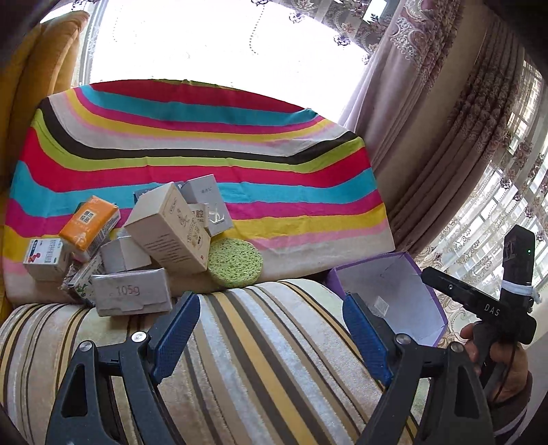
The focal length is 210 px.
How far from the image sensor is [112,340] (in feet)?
0.38

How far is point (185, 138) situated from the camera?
19.70 inches

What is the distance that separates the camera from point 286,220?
393 millimetres

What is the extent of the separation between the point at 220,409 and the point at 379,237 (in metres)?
0.51

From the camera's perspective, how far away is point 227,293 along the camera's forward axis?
0.727 ft

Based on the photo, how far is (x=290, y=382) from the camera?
0.379 ft

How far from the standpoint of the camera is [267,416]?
91 millimetres

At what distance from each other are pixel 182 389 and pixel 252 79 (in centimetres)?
80.6

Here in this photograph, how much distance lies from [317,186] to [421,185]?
74.8cm

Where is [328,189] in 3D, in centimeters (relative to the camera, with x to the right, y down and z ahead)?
(15.9, -13.0, 55.2)

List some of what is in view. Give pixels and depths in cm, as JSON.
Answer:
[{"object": "striped cushion", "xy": [260, 346], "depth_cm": 14.2}, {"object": "orange pack", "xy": [90, 221], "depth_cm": 17.4}, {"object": "round green sponge", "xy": [235, 262], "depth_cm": 26.9}, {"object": "tall beige carton", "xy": [170, 229], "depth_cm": 18.2}, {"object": "striped cloth", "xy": [212, 144], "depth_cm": 51.8}]

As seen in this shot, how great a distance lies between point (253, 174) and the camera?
46.9 cm

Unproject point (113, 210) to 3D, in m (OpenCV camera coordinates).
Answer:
(-0.185, -0.031, 0.199)

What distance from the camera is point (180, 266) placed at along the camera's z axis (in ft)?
0.73

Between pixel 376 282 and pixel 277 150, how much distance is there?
486mm

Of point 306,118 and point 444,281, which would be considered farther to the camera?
point 306,118

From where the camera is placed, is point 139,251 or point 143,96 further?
point 143,96

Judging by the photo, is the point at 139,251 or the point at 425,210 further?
the point at 425,210
